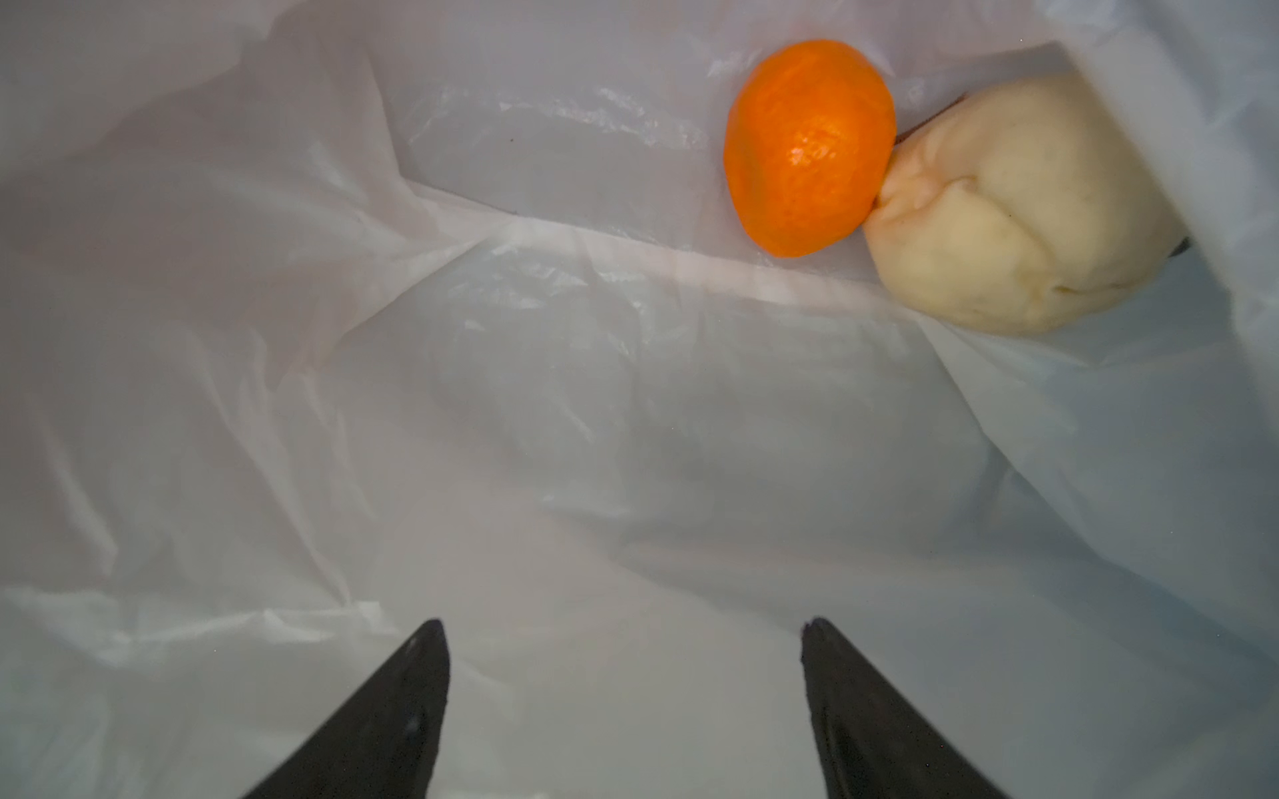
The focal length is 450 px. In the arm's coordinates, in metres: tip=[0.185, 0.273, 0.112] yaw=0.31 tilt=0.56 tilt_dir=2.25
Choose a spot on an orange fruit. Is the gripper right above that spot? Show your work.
Orange fruit: pixel (810, 144)
Spot straight below the gripper: (680, 531)
Gap right in the image ≈ 0.046 m
Gap up in the image ≈ 0.127 m
Image right, in the arm's axes = (cos(yaw), sin(yaw)) = (cos(0.31), sin(0.31)) = (0.952, 0.305)
Image up, in the arm's axes = (-sin(yaw), cos(yaw)) = (-0.305, 0.952)
Move = gap right * image right + gap up * image up = 0.046 * (0.952, 0.305) + 0.127 * (-0.305, 0.952) = (0.005, 0.135) m
Target = tip + move = (0.185, 0.273) + (0.005, 0.135) = (0.190, 0.408) m
Distance to move = sqrt(0.005^2 + 0.135^2) = 0.135 m
Lined up (within 0.02 m)? 0.135 >= 0.02, so no
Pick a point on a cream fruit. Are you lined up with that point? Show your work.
Cream fruit: pixel (1024, 207)
Spot straight below the gripper: (680, 531)
Gap right in the image ≈ 0.098 m
Gap up in the image ≈ 0.099 m
Image right, in the arm's axes = (cos(yaw), sin(yaw)) = (cos(0.31), sin(0.31)) = (0.952, 0.305)
Image up, in the arm's axes = (-sin(yaw), cos(yaw)) = (-0.305, 0.952)
Move = gap right * image right + gap up * image up = 0.098 * (0.952, 0.305) + 0.099 * (-0.305, 0.952) = (0.063, 0.124) m
Target = tip + move = (0.185, 0.273) + (0.063, 0.124) = (0.248, 0.397) m
Distance to move = sqrt(0.063^2 + 0.124^2) = 0.139 m
Lined up (within 0.02 m)? 0.139 >= 0.02, so no
